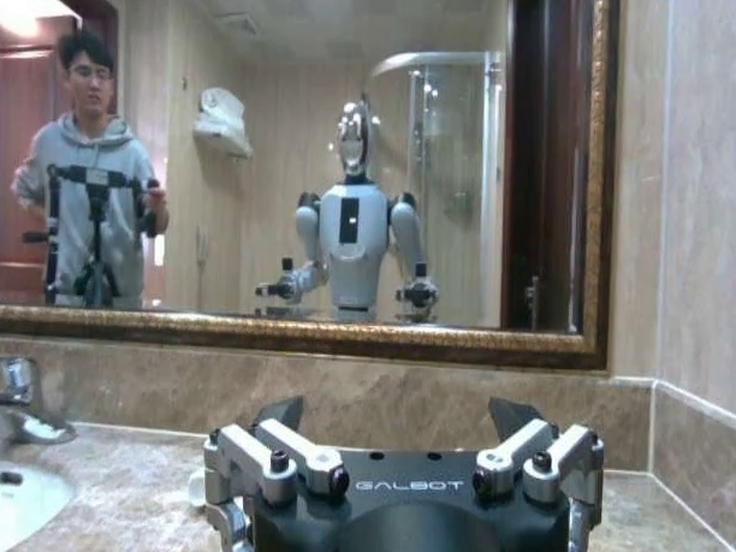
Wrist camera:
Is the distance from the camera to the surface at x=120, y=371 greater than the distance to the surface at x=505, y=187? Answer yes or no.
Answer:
no
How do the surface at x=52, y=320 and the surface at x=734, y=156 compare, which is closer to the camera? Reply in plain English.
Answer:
Comparing the surface at x=52, y=320 with the surface at x=734, y=156, the nearer to the camera is the surface at x=734, y=156.
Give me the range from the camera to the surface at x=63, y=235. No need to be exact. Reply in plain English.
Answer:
Measured from the camera, the surface at x=63, y=235 is 158 cm away.
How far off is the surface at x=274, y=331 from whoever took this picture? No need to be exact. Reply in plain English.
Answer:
The distance between the lens and the surface at x=274, y=331 is 73 cm.
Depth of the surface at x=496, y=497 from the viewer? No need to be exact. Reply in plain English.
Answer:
Looking through the camera, the surface at x=496, y=497 is about 13 cm away.
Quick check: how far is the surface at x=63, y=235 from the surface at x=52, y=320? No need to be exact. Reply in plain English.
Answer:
Taking depth into account, the surface at x=63, y=235 and the surface at x=52, y=320 are 101 cm apart.
